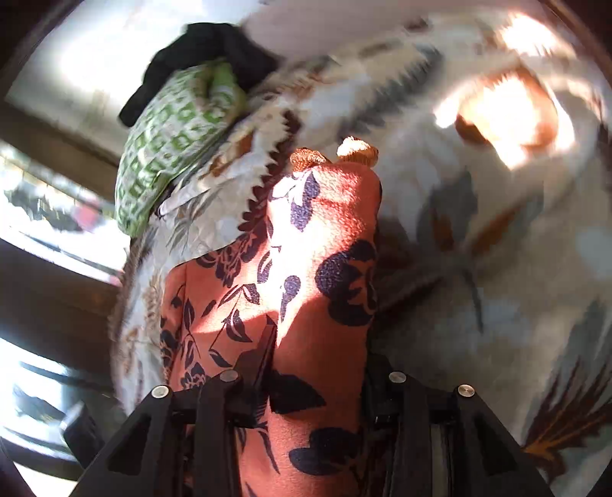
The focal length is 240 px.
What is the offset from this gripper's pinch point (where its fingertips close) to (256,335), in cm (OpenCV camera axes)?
(-3.3, 0.1, 0.2)

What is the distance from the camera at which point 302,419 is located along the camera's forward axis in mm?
70

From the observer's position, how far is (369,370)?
0.279 feet

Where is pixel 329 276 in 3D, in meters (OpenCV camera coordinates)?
(0.006, 0.002, 0.083)

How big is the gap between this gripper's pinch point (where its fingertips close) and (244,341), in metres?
0.042

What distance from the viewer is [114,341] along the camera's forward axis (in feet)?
1.600

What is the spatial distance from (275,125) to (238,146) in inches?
3.06

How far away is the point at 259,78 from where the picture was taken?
0.344m

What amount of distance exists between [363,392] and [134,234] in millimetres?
719

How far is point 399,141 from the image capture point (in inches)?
7.17

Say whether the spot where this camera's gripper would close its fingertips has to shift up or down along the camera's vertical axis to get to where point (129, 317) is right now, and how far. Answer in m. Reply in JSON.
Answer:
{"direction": "down", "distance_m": 0.085}

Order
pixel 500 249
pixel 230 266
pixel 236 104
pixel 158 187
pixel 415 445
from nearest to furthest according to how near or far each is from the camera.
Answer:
pixel 415 445
pixel 500 249
pixel 230 266
pixel 236 104
pixel 158 187

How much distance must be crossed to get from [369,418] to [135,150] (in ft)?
1.970

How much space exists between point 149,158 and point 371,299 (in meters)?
0.527

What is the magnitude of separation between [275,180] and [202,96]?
273mm

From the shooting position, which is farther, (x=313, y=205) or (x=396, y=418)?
(x=313, y=205)

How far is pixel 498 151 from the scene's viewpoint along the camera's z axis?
4.81 inches

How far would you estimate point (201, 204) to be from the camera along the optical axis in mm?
370

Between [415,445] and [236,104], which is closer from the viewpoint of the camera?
[415,445]

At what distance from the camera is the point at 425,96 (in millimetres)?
176

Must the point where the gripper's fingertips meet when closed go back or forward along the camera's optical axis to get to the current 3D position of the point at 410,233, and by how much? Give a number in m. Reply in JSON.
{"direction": "forward", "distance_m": 0.024}

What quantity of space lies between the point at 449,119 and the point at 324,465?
255mm

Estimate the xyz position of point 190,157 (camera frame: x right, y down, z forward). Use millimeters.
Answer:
(-252, -233, 405)

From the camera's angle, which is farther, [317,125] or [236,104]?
[236,104]

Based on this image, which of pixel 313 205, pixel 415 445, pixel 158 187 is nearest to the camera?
pixel 415 445

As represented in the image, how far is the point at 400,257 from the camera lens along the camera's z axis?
0.151 meters

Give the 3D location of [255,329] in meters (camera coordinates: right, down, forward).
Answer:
(-0.033, 0.035, 0.133)
